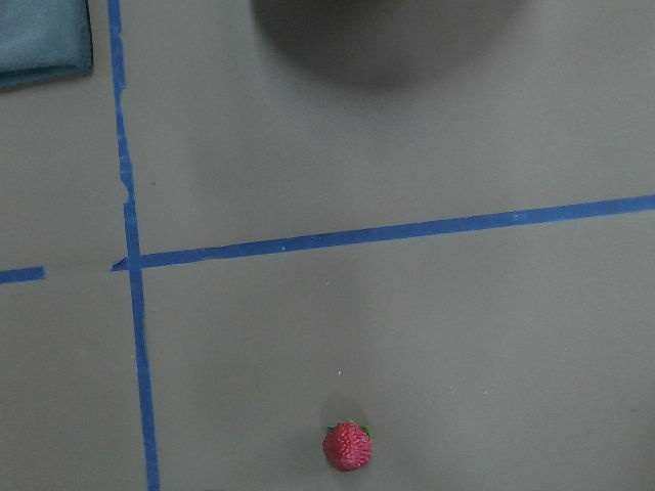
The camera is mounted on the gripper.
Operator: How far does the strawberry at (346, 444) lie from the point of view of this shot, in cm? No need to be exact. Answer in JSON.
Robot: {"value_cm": 31}
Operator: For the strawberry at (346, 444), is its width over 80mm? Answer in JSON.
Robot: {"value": false}
